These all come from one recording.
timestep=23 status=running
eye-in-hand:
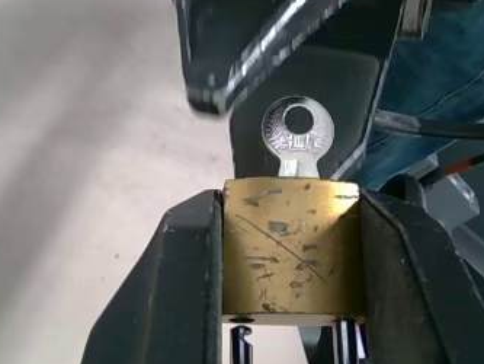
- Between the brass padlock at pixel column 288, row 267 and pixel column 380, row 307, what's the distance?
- 1.6 centimetres
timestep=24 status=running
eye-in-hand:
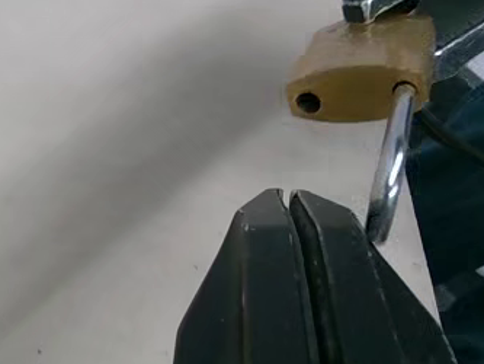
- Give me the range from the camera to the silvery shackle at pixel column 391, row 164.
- 9.4 centimetres
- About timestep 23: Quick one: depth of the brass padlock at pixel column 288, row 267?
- 9.1 centimetres
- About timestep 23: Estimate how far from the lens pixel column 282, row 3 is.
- 7.0 centimetres
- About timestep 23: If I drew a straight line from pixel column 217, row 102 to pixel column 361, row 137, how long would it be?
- 5.6 centimetres
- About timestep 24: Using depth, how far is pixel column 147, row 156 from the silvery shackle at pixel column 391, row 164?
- 16.5 centimetres
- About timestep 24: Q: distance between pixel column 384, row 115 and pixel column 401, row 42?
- 1.3 centimetres
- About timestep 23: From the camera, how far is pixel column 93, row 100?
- 25.2 centimetres
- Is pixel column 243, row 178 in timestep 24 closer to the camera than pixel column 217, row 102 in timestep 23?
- no
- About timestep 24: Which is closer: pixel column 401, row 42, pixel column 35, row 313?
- pixel column 401, row 42
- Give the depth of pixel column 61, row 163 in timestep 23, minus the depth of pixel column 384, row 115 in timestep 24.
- 12.4 centimetres
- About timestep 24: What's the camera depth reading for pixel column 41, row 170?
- 21.3 centimetres
